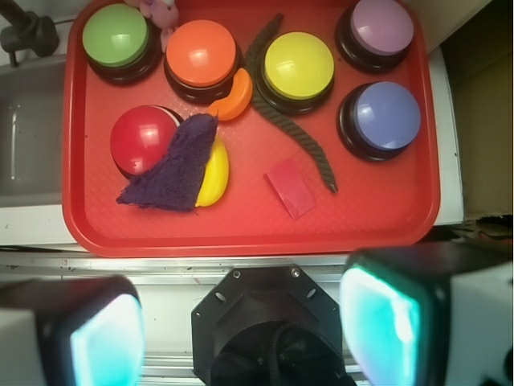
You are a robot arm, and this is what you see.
Ranking the red tray located at (241, 237) and the purple cloth located at (172, 171) by distance from the camera, which comes out farther?
The red tray.
check: width of the red wedge block located at (291, 186) < 0.01 metres? Write 1 for yes and 0 for no.
0
At what distance from the camera does the red button located at (143, 139) appear? A rough figure will do.
Approximately 0.25 metres.
how long the red wedge block located at (291, 186) in real life
A rough figure will do.
Approximately 0.06 metres.
